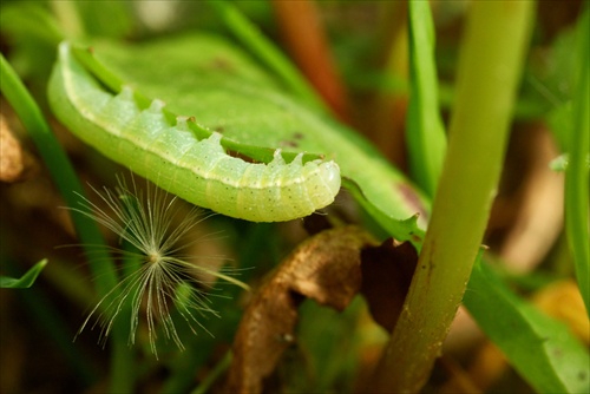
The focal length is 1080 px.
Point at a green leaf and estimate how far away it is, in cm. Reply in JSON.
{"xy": [251, 112], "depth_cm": 8.7}
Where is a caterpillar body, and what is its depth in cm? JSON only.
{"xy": [185, 153], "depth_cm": 7.9}
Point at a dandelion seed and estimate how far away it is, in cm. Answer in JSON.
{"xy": [151, 266], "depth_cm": 7.9}
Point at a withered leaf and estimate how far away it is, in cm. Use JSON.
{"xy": [387, 278], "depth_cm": 7.9}
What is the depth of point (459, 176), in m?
0.07
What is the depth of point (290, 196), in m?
0.07
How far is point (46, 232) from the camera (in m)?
0.11
